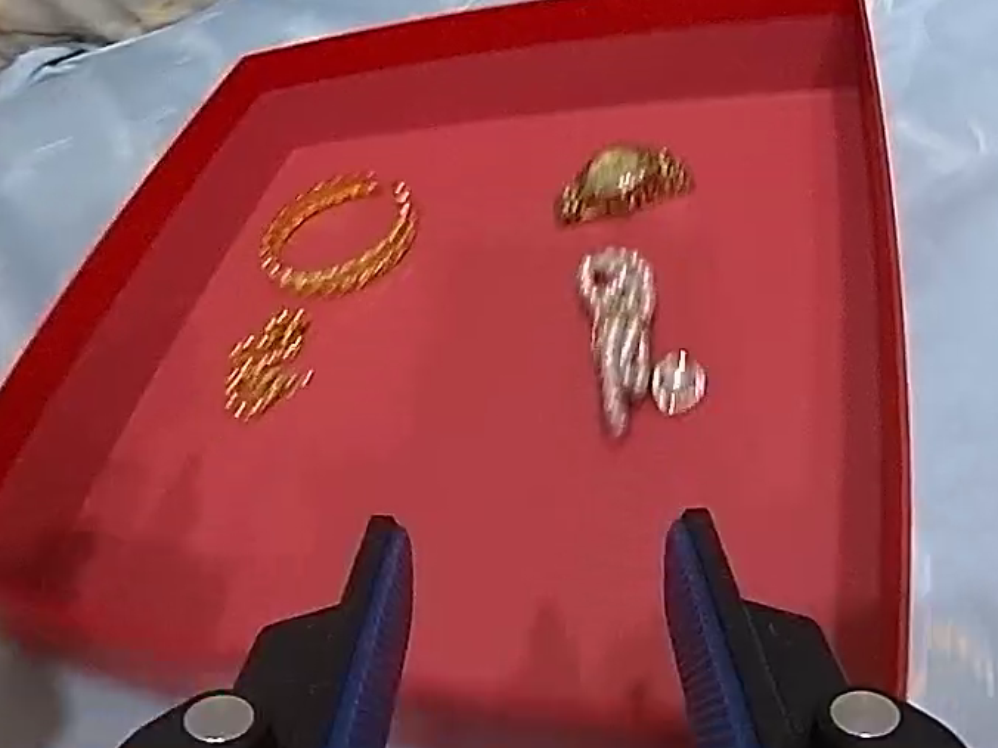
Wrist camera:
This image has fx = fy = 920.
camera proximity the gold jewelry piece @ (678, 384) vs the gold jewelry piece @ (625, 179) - The gold jewelry piece @ (678, 384)
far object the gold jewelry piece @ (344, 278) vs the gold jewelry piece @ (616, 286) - The gold jewelry piece @ (344, 278)
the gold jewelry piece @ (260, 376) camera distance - 28.4 cm
